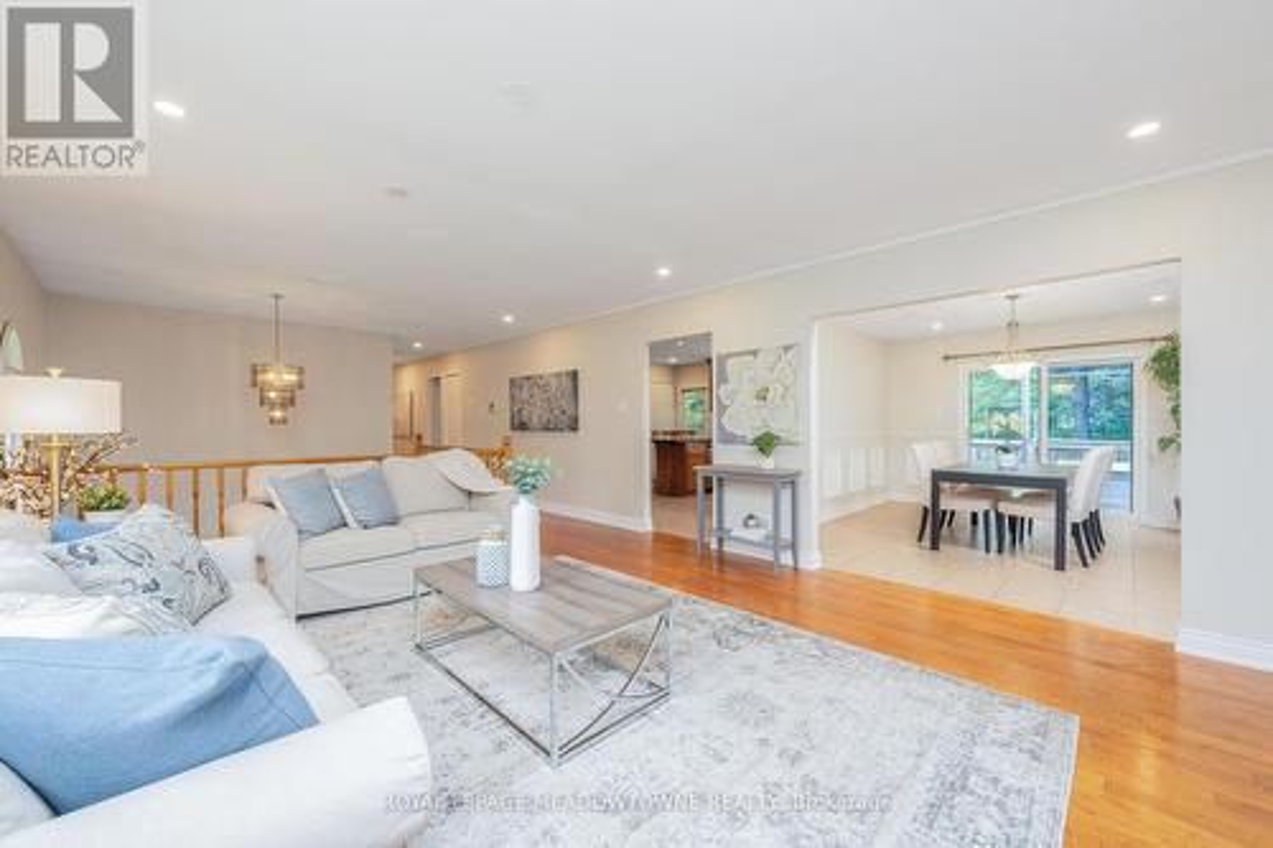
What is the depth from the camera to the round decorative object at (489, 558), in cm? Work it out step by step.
Edge pixels: (491, 529), (492, 587)
Physical size across the view ≈ 26.5 cm
Size in pixels = √((492 − 491)² + (587 − 529)²) = 58 px
Focal length ≈ 530 px
Depth = focal length × physical size ÷ size in pixels = 530 × 26.5 ÷ 58 = 242.2 cm
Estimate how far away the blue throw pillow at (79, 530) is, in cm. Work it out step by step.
Edge pixels: (50, 527), (117, 521)
Physical size across the view ≈ 24.7 cm
Size in pixels = √((117 − 50)² + (527 − 521)²) = 67 px
Depth = focal length × physical size ÷ size in pixels = 530 × 24.7 ÷ 67 = 195.4 cm
